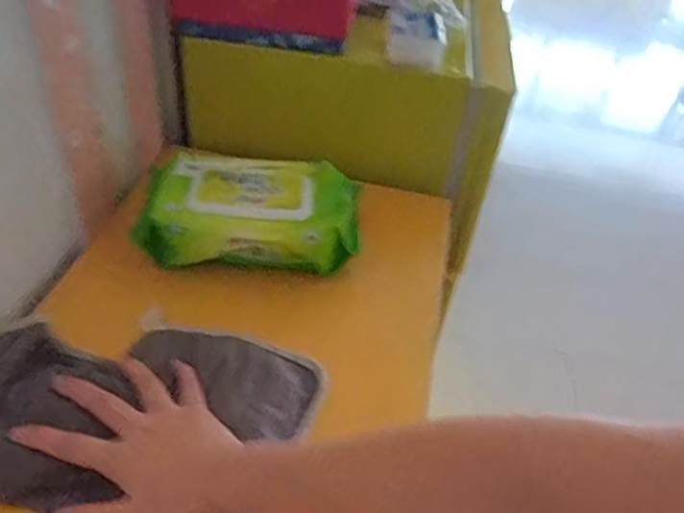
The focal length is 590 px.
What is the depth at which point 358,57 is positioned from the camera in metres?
0.825

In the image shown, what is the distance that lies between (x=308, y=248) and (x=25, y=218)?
0.240m

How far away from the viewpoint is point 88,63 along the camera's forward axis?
53.4 centimetres

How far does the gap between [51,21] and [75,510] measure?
1.203 feet

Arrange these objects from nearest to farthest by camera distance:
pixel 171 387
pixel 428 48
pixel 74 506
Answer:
1. pixel 74 506
2. pixel 171 387
3. pixel 428 48

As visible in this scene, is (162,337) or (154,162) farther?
(154,162)

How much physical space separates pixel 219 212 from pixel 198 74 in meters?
0.238

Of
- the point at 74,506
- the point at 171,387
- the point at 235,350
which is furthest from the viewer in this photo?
the point at 235,350

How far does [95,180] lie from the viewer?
1.919 feet

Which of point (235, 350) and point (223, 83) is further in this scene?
point (223, 83)

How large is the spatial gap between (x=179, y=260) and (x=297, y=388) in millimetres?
185

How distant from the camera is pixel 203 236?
54.0 centimetres

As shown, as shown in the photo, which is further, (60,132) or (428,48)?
(428,48)

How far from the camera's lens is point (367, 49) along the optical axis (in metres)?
0.793

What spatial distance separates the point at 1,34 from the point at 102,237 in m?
0.247

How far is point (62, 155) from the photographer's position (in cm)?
53.0

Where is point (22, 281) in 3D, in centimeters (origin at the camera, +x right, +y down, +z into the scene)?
(-26.6, 2.1, 49.4)

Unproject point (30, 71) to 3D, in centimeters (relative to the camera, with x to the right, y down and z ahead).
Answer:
(-24.6, -14.6, 46.8)

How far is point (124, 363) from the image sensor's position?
0.459m

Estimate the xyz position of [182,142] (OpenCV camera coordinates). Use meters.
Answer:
(-0.207, -0.147, 0.767)

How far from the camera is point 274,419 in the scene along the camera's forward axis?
447mm

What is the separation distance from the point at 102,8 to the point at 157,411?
1.194 feet

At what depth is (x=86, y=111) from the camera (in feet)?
1.792
